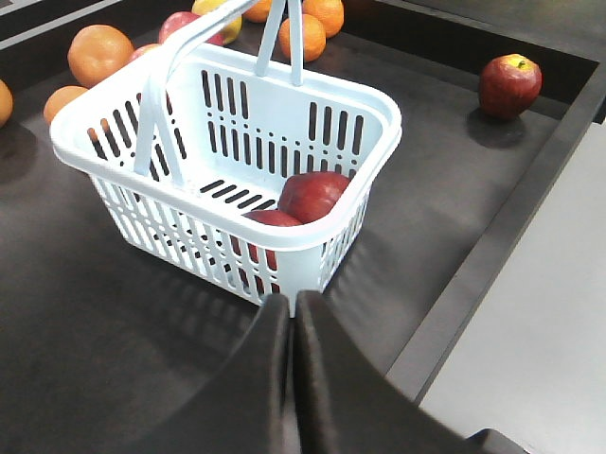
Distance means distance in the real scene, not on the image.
Any idea how far the spot at [495, 203] is from the spot at [149, 161]? Roughly is fine.
38 centimetres

Measure the straight-line distance from the spot at [123, 389] to the spot at [76, 155]. Roughly is fine.
19 centimetres

In terms of depth, which comes first from the camera: the spot at [76, 155] or the spot at [363, 67]?
The spot at [76, 155]

Quick check: how far is the spot at [49, 50] from the spot at [115, 376]? Roughly is fine.
55 centimetres

